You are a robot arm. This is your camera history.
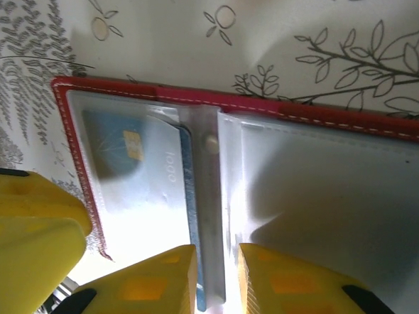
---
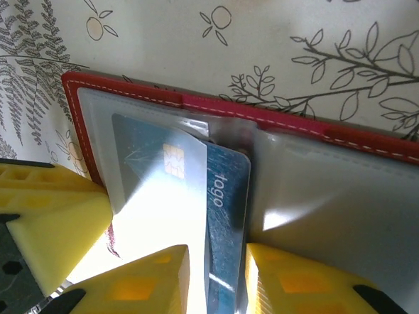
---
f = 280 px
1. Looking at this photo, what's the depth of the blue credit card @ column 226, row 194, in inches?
3.4
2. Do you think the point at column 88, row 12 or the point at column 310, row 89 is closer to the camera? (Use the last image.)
point at column 310, row 89
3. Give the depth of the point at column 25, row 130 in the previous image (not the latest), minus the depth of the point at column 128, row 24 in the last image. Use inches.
3.2
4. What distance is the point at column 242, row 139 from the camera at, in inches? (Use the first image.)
3.1
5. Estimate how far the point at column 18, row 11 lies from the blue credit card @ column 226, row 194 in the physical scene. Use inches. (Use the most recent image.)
4.7
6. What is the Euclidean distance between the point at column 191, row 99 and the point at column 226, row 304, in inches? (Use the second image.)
3.2
